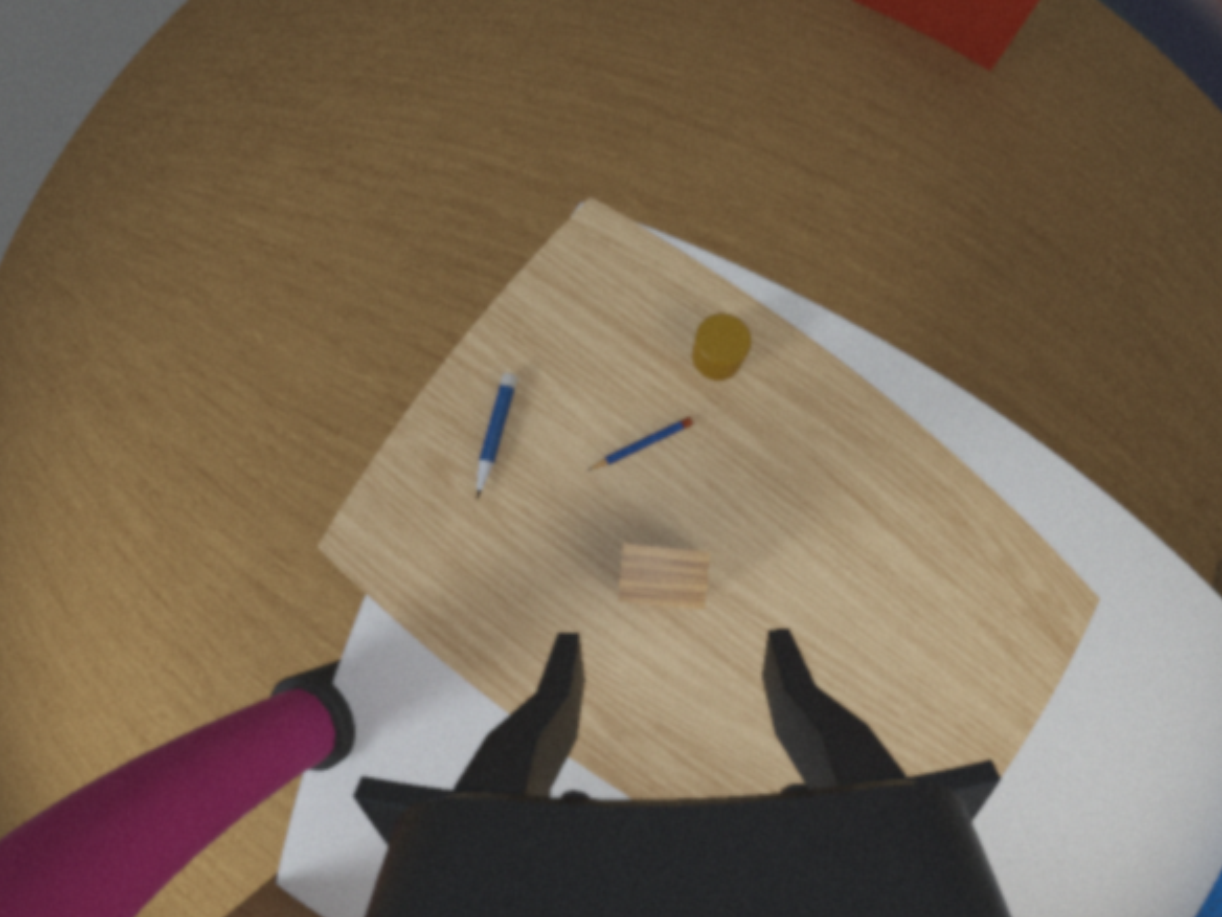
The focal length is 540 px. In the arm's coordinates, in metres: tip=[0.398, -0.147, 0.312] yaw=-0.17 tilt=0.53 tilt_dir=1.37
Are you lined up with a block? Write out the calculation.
Block: at (664, 576)
Going straight down, the gripper lands at: (656, 589)
Gap right in the picture ≈ 0.006 m
Gap up in the picture ≈ 0.008 m
Picture right, in the arm's axes = (cos(yaw), sin(yaw)) = (cos(-0.17), sin(-0.17)) = (0.986, -0.169)
Picture up, in the arm's axes = (-sin(yaw), cos(yaw)) = (0.169, 0.986)
Move = gap right × picture right + gap up × picture up = 0.006 × (0.986, -0.169) + 0.008 × (0.169, 0.986) = (0.007, 0.007) m
Goal = tip + move = (0.398, -0.147) + (0.007, 0.007) = (0.405, -0.140) m
Length of the move = √(0.007² + 0.007²) = 0.010 m
Lined up (within 0.02 m)? 0.010 < 0.02, so yes
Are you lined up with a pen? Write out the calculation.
Pen: at (643, 442)
Going straight down, the gripper lands at: (656, 589)
Gap right in the picture ≈ -0.007 m
Gap up in the picture ≈ 0.107 m
Picture right, in the arm's axes = (cos(yaw), sin(yaw)) = (cos(-0.17), sin(-0.17)) = (0.986, -0.169)
Picture up, in the arm's axes = (-sin(yaw), cos(yaw)) = (0.169, 0.986)
Move = gap right × picture right + gap up × picture up = -0.007 × (0.986, -0.169) + 0.107 × (0.169, 0.986) = (0.011, 0.107) m
Goal = tip + move = (0.398, -0.147) + (0.011, 0.107) = (0.409, -0.040) m
Length of the move = √(0.011² + 0.107²) = 0.108 m
Lined up (within 0.02 m)? 0.108 ≥ 0.02, so no
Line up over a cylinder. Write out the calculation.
Cylinder: at (720, 346)
Going straight down, the gripper lands at: (656, 589)
Gap right in the picture ≈ 0.050 m
Gap up in the picture ≈ 0.173 m
Picture right, in the arm's axes = (cos(yaw), sin(yaw)) = (cos(-0.17), sin(-0.17)) = (0.986, -0.169)
Picture up, in the arm's axes = (-sin(yaw), cos(yaw)) = (0.169, 0.986)
Move = gap right × picture right + gap up × picture up = 0.050 × (0.986, -0.169) + 0.173 × (0.169, 0.986) = (0.079, 0.162) m
Goal = tip + move = (0.398, -0.147) + (0.079, 0.162) = (0.477, 0.015) m
Length of the move = √(0.079² + 0.162²) = 0.180 m
Lined up before the move (within 0.02 m)? 0.180 ≥ 0.02, so no
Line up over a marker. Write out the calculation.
Marker: at (496, 428)
Going straight down, the gripper lands at: (656, 589)
Gap right in the picture ≈ -0.121 m
Gap up in the picture ≈ 0.121 m
Picture right, in the arm's axes = (cos(yaw), sin(yaw)) = (cos(-0.17), sin(-0.17)) = (0.986, -0.169)
Picture up, in the arm's axes = (-sin(yaw), cos(yaw)) = (0.169, 0.986)
Move = gap right × picture right + gap up × picture up = -0.121 × (0.986, -0.169) + 0.121 × (0.169, 0.986) = (-0.099, 0.140) m
Goal = tip + move = (0.398, -0.147) + (-0.099, 0.140) = (0.299, -0.007) m
Length of the move = √((-0.099)² + 0.140²) = 0.171 m
Lined up before the move (within 0.02 m)? 0.171 ≥ 0.02, so no
